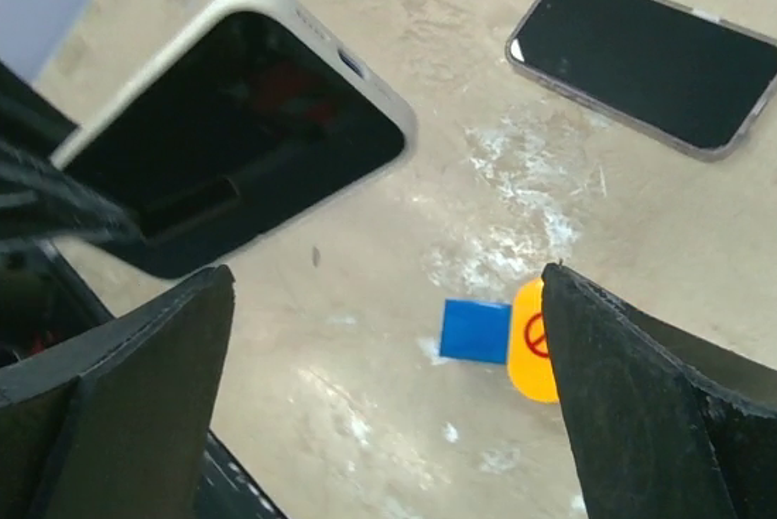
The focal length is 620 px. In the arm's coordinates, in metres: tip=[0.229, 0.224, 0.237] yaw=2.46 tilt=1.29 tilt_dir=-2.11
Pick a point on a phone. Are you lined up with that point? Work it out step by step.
Phone: pixel (239, 130)
Spot straight below the gripper: (569, 411)
Gap right in the picture ≈ -0.053 m
Gap up in the picture ≈ 0.067 m
Picture right, in the arm's axes = (cos(yaw), sin(yaw)) = (cos(2.46), sin(2.46)) = (-0.777, 0.630)
Picture up, in the arm's axes = (-sin(yaw), cos(yaw)) = (-0.630, -0.777)
Move = gap right × picture right + gap up × picture up = -0.053 × (-0.777, 0.630) + 0.067 × (-0.630, -0.777) = (-0.001, -0.085) m
New position = tip + move = (0.229, 0.224) + (-0.001, -0.085) = (0.228, 0.139) m
Length of the move = √((-0.001)² + (-0.085)²) = 0.085 m
Lined up (within 0.02 m)? 0.085 ≥ 0.02, so no
